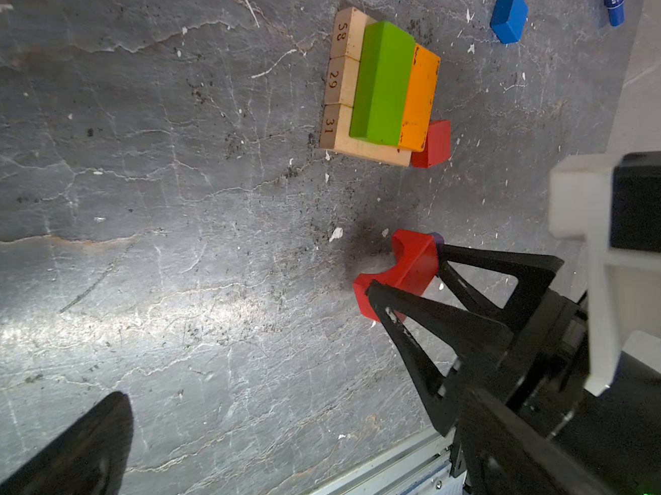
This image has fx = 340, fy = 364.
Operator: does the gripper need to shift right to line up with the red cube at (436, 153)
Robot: yes
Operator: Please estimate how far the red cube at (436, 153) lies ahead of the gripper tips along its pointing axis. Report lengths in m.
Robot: 0.192 m
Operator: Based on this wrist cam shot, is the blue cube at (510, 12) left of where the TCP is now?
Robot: no
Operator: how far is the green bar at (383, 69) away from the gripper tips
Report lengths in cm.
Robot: 16.9 cm
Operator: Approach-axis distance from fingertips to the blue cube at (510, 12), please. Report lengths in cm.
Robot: 27.0 cm
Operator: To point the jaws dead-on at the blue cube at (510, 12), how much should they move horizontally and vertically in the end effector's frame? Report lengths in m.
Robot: right by 0.187 m and up by 0.106 m
